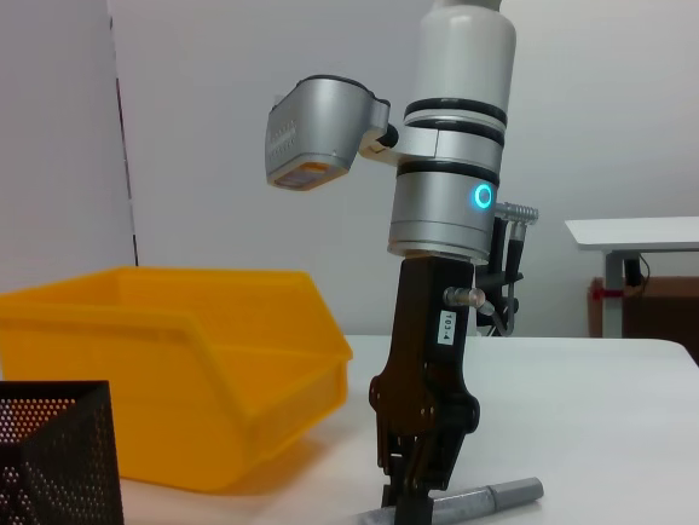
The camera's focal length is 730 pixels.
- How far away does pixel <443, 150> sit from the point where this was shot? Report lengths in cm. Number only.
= 38
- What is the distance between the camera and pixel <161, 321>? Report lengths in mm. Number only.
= 432
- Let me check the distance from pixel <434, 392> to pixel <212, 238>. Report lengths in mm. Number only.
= 541
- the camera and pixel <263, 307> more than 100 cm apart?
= no
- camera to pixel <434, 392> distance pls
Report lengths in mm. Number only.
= 374
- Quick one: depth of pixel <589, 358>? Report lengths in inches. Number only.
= 27
